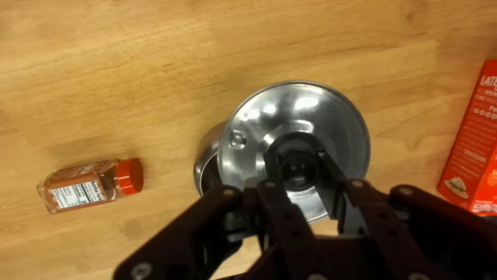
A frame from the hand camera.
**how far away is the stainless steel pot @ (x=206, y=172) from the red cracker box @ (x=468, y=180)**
13.8 inches

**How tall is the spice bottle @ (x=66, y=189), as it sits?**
1.7 inches

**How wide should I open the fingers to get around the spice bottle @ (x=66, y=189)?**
2.0 inches

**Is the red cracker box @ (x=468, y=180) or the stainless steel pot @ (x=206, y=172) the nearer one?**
the stainless steel pot

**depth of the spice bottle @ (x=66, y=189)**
12.9 inches

